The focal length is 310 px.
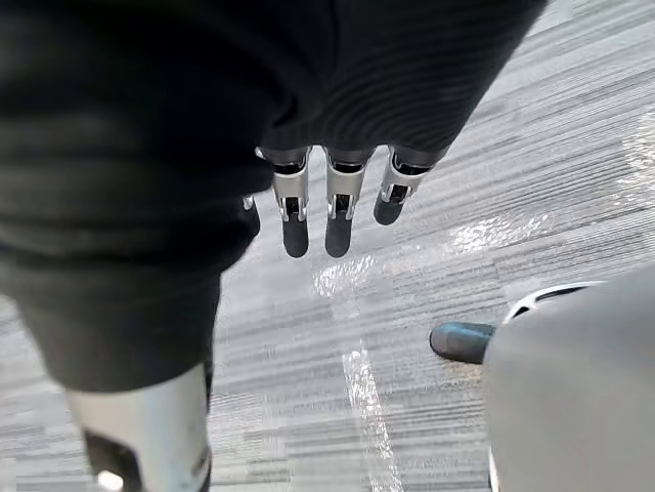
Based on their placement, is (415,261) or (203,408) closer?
(203,408)

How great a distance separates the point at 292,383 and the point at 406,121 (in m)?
0.603

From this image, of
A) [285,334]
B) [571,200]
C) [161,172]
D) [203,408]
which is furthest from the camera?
[285,334]

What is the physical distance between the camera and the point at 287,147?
0.076 meters

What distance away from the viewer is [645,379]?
0.111 metres

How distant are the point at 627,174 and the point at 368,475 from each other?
62.4 cm

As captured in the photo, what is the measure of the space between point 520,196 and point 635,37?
0.315 metres

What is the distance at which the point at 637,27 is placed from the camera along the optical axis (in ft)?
1.552

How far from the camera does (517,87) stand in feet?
1.733

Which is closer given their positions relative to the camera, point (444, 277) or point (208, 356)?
point (208, 356)

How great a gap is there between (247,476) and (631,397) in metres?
0.681

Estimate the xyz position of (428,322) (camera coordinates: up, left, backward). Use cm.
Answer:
(-11.0, -18.5, -52.0)

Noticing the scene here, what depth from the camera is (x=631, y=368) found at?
4.57 inches

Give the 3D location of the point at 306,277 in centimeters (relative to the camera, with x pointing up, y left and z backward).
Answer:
(-4.1, 2.5, -62.0)

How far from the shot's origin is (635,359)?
11.6 centimetres

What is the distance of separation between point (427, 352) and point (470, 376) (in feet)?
0.232

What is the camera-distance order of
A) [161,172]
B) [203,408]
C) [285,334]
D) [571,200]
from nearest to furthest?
[161,172] → [203,408] → [571,200] → [285,334]

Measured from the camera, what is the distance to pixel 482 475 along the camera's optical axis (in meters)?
0.458

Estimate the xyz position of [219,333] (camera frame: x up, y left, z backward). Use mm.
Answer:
(-172, 222, -689)

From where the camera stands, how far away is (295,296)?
62.3 centimetres

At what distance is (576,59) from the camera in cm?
49.8

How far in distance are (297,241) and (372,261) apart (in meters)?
0.414

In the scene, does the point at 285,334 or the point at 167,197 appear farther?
the point at 285,334
